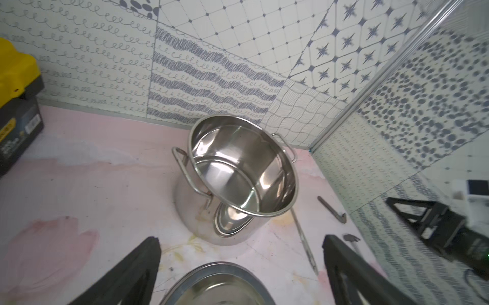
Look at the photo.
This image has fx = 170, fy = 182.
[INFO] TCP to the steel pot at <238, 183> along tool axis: 14.5 inches
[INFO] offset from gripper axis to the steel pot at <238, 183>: left: 0.3 inches / down: 9.6 inches
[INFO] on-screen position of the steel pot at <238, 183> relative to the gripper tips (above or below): above
